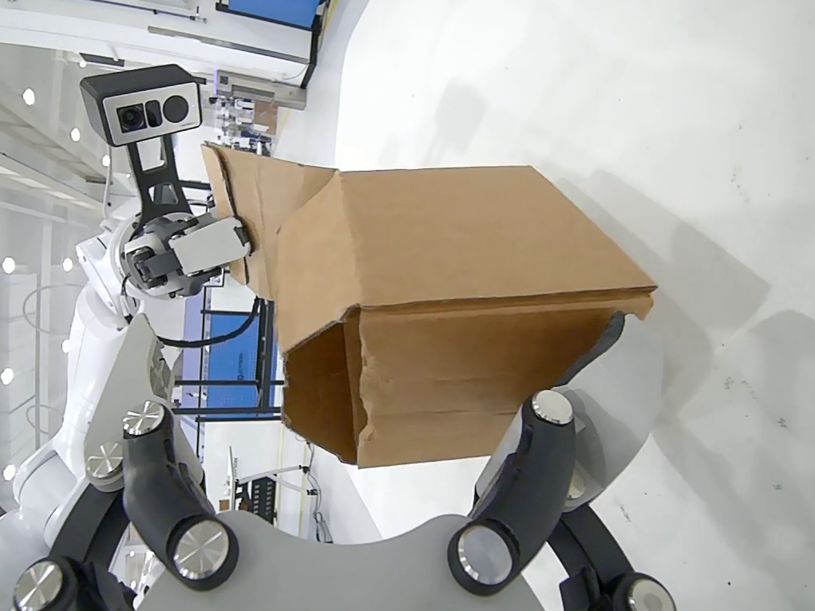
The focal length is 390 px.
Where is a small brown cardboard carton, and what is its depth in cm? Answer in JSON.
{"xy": [429, 299], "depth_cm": 10.2}
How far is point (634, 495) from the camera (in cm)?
13.4
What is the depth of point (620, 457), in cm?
7.6
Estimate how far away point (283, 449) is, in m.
3.447
